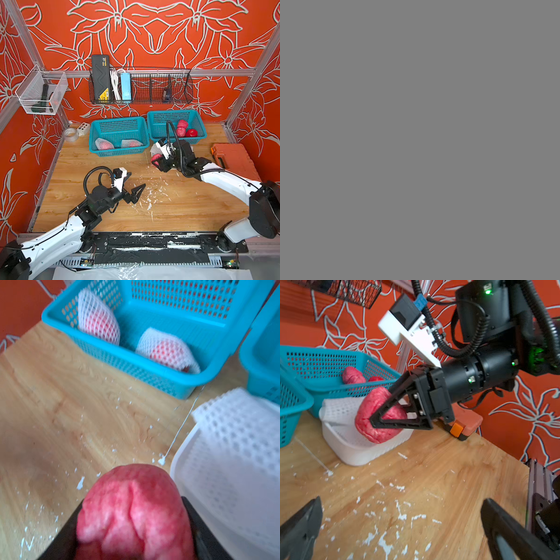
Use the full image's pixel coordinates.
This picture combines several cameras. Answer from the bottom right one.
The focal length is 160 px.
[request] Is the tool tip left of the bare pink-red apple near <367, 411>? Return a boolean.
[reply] False
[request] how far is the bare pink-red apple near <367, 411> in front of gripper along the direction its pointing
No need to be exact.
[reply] 14 cm
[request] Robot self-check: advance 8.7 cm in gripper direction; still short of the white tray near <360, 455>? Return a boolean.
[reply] True
